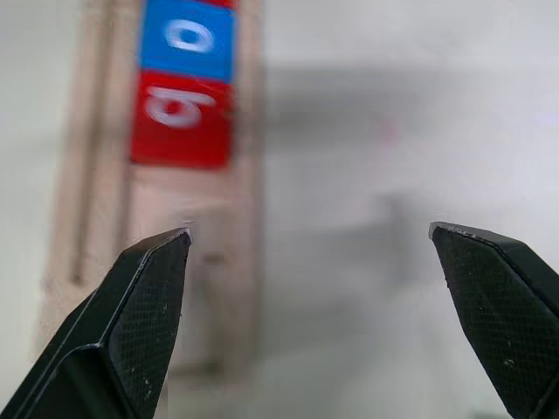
Find the distance between the spot at pixel 278,231 and the camera. Give it in centimeters. Roughly is fine. Spell it out.
Fourteen centimetres.
Measure the straight-line distance from the spot at pixel 175,258 to the spot at pixel 217,265. Give it in centimeters. Roughly is fine. Spell it out.
Four centimetres.
Is the camera more than 6 centimetres away from the spot at pixel 169,77? Return a boolean.
True
what is distance of the spot at pixel 175,258 to the camera
Give it in centimeters. Roughly is fine. Spell it out.
Nine centimetres.
Tell me if the spot at pixel 276,360 is farther away than the spot at pixel 362,231. Return a boolean.
False
